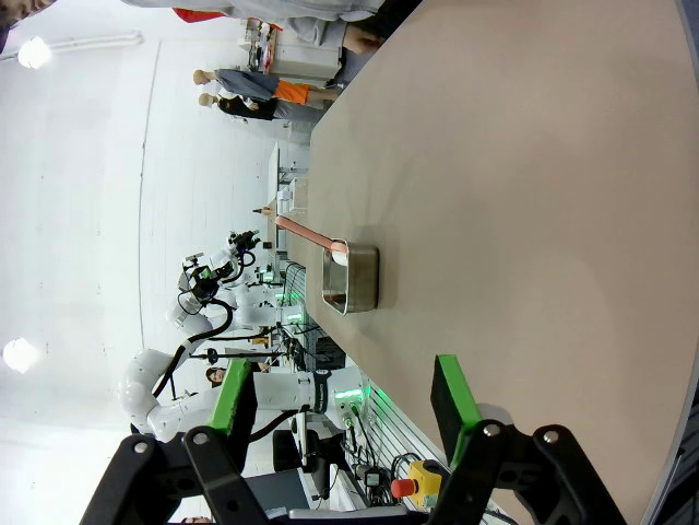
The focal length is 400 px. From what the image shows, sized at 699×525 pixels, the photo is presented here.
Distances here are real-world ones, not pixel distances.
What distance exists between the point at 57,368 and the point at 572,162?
477.9cm

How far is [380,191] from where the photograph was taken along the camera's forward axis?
25.39 inches

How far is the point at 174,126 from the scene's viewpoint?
3977mm

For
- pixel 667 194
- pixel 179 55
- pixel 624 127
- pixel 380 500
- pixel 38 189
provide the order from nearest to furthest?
pixel 667 194, pixel 624 127, pixel 380 500, pixel 38 189, pixel 179 55

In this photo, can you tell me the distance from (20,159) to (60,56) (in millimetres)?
1375

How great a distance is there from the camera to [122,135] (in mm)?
3767

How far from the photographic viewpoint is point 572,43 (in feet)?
0.785

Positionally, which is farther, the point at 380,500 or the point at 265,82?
the point at 265,82

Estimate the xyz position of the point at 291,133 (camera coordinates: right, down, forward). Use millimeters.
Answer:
(-679, -1563, 4356)

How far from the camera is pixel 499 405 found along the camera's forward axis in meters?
0.340

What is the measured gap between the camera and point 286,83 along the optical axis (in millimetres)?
3504

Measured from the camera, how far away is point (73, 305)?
3541mm

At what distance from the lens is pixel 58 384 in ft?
11.231

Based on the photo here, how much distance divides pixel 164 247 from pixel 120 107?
1.744 meters

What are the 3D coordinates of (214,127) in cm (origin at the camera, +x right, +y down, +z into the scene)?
(-152.8, -160.9, 411.4)

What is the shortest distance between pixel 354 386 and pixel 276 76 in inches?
134.70

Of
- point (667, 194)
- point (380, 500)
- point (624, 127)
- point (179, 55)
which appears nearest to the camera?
point (667, 194)

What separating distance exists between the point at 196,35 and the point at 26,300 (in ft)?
12.022

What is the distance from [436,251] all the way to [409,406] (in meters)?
0.222

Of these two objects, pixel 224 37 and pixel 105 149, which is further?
pixel 224 37

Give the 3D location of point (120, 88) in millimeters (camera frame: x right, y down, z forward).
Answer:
(-2665, -2114, 3738)

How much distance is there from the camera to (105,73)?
11.990 feet

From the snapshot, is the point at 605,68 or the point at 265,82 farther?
the point at 265,82
